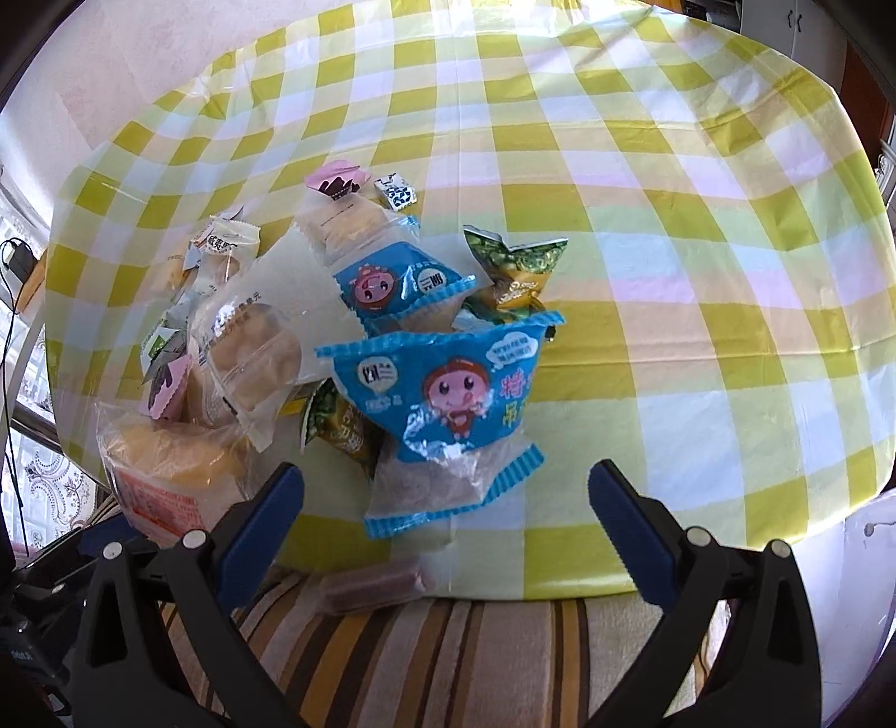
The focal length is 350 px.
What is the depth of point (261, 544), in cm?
7.3
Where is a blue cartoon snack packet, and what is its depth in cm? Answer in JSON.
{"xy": [449, 395], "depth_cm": 10.3}
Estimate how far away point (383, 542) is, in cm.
13.5
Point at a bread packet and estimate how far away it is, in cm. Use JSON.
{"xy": [256, 330], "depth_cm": 11.3}
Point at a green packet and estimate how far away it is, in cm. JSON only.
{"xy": [521, 271], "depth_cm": 14.0}
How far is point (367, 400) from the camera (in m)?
0.100
